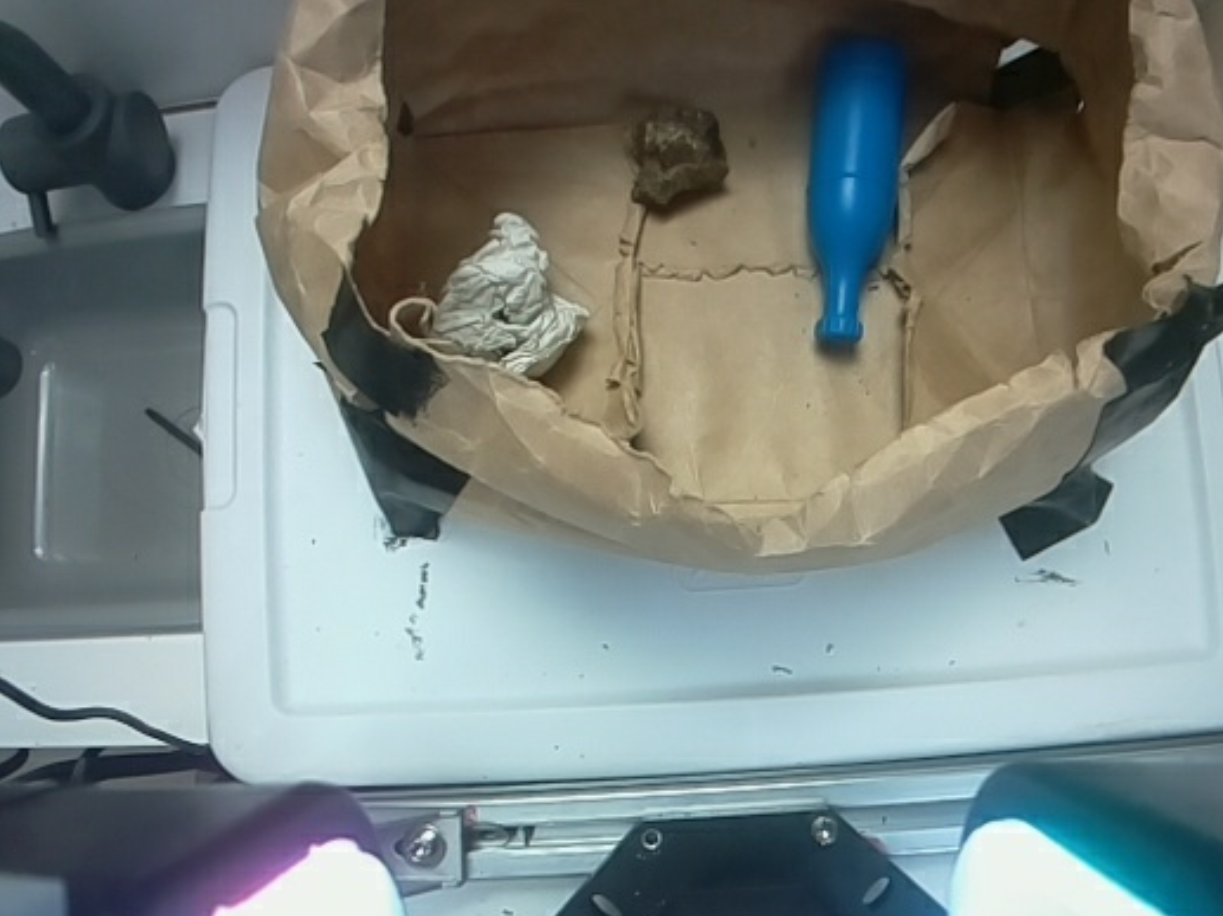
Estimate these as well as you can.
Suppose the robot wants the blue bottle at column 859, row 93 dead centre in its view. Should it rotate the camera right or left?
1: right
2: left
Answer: 1
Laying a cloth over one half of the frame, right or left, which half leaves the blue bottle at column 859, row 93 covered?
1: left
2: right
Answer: 2
